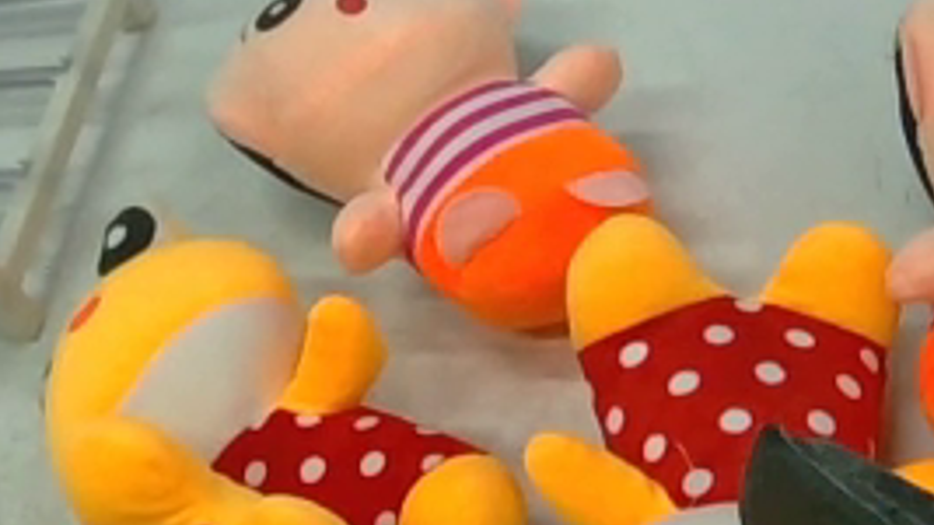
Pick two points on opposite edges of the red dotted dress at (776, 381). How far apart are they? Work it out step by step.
Physical size ≈ 8.4 cm
Endpoints: (605, 436), (876, 350)
Size in the image = √((876 - 605)² + (436 - 350)²) = 284 px
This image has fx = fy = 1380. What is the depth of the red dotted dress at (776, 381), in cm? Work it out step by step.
Distance from the camera = focal length · physical size / size in the image = 1380 · 8.4 / 284 = 40.8 cm
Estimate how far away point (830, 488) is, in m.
0.12
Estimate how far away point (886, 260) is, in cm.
41.0
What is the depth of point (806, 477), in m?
0.13
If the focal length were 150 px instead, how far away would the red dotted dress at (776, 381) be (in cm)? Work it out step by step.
Distance from the camera = focal length · physical size / size in the image = 150 · 8.4 / 284 = 4.4 cm
